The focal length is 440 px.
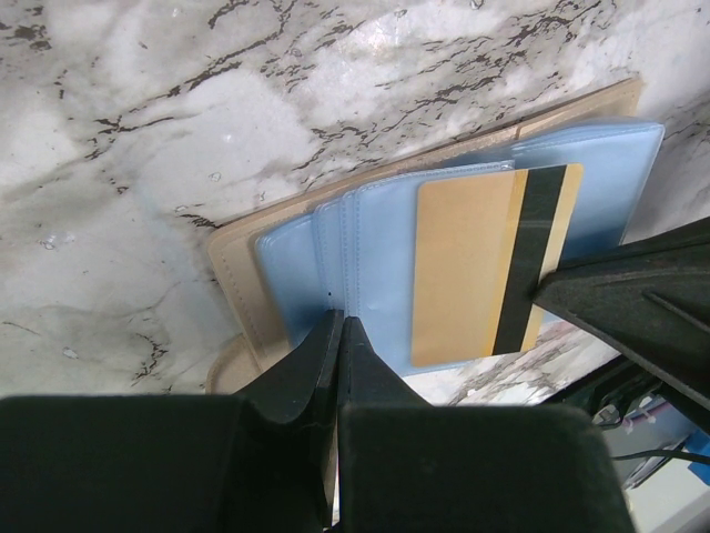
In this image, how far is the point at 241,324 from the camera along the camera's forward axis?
13.7 centimetres

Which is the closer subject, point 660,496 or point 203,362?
point 203,362

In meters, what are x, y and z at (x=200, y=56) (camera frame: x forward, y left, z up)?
(0.091, 0.033, 0.045)

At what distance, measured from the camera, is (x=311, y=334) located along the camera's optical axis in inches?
4.71

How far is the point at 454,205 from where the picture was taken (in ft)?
0.439

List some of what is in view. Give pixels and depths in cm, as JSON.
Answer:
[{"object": "beige sleeve", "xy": [239, 278], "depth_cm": 12.6}]

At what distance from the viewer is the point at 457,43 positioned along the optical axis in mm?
115

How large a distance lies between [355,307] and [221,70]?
8.3cm

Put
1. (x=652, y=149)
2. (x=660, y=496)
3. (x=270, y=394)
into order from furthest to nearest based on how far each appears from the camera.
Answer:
(x=660, y=496), (x=652, y=149), (x=270, y=394)

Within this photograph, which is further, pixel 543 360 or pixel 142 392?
pixel 543 360

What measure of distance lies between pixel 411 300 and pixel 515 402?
7.13 inches

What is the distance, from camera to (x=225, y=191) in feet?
0.365

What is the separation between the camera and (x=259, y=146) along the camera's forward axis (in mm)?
108

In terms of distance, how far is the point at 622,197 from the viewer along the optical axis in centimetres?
15.3

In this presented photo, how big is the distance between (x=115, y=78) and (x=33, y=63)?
13 millimetres

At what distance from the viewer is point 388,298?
0.491ft

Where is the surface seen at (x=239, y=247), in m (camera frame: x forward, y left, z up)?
(0.119, 0.033, 0.007)

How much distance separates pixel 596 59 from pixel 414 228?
82mm
